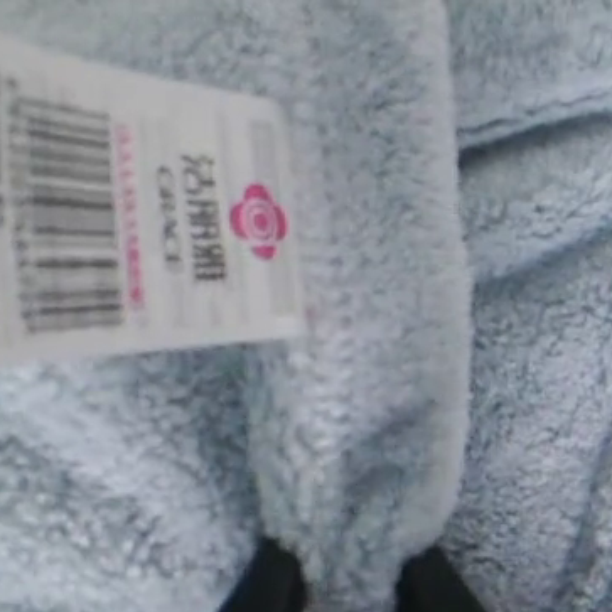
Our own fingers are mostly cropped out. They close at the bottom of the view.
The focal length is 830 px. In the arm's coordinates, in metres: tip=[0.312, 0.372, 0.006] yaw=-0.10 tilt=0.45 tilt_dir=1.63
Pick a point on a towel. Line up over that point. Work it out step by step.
Towel: at (607, 338)
Where the gripper would land: (347, 590)
Offset right in the image ≈ 0.037 m
Offset up in the image ≈ 0.038 m
Image right, in the arm's axes = (cos(yaw), sin(yaw)) = (cos(-0.10), sin(-0.10)) = (0.995, -0.100)
Image up, in the arm's axes = (-sin(yaw), cos(yaw)) = (0.100, 0.995)
Move = offset right * image right + offset up * image up = 0.037 * (0.995, -0.100) + 0.038 * (0.100, 0.995) = (0.041, 0.034) m
Goal = tip + move = (0.312, 0.372) + (0.041, 0.034) = (0.353, 0.406) m
Length of the move = sqrt(0.041^2 + 0.034^2) = 0.053 m
Already lined up (within 0.02 m)? 0.053 >= 0.02, so no
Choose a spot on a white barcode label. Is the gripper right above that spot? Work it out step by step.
White barcode label: at (118, 203)
Where the gripper would land: (347, 590)
Offset right in the image ≈ -0.026 m
Offset up in the image ≈ 0.049 m
Image right, in the arm's axes = (cos(yaw), sin(yaw)) = (cos(-0.10), sin(-0.10)) = (0.995, -0.100)
Image up, in the arm's axes = (-sin(yaw), cos(yaw)) = (0.100, 0.995)
Move = offset right * image right + offset up * image up = -0.026 * (0.995, -0.100) + 0.049 * (0.100, 0.995) = (-0.021, 0.051) m
Goal = tip + move = (0.312, 0.372) + (-0.021, 0.051) = (0.291, 0.423) m
Length of the move = sqrt((-0.021)^2 + 0.051^2) = 0.055 m
Lined up (within 0.02 m)? 0.055 >= 0.02, so no
